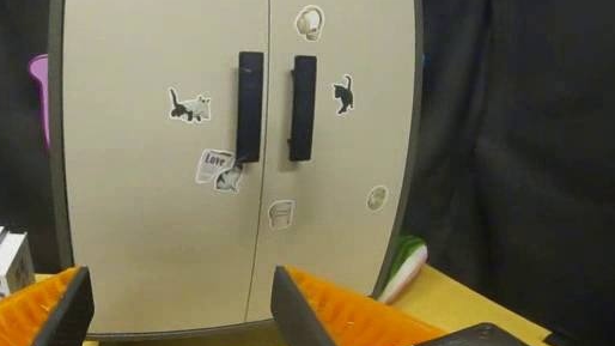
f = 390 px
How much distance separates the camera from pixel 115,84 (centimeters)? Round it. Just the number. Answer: 37
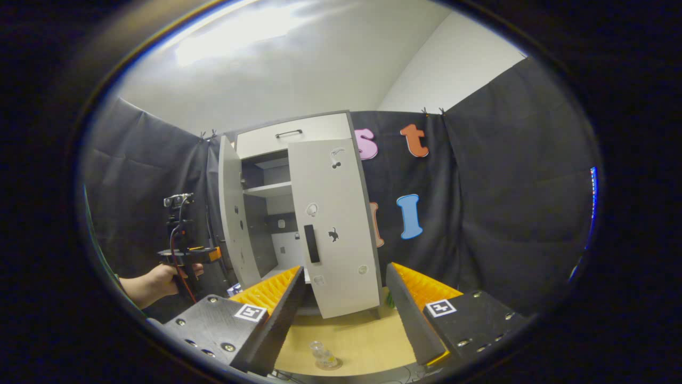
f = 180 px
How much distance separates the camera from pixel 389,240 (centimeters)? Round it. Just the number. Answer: 101
